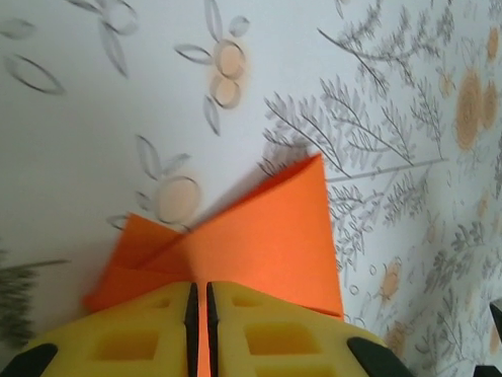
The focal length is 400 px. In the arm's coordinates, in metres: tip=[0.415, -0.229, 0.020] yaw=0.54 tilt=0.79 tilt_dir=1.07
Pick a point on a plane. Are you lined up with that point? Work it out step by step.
Plane: at (271, 234)
Going straight down, the gripper lands at: (188, 291)
Offset right in the image ~ 0.028 m
Offset up in the image ~ 0.009 m
Image right, in the arm's axes = (cos(yaw), sin(yaw)) = (cos(0.54), sin(0.54)) = (0.858, 0.514)
Image up, in the arm's axes = (-sin(yaw), cos(yaw)) = (-0.514, 0.858)
Move = offset right * image right + offset up * image up = 0.028 * (0.858, 0.514) + 0.009 * (-0.514, 0.858) = (0.019, 0.022) m
New position = tip + move = (0.415, -0.229) + (0.019, 0.022) = (0.434, -0.207) m
Length of the move = sqrt(0.019**2 + 0.022**2) = 0.029 m
Lined up (within 0.02 m)? 0.029 >= 0.02, so no
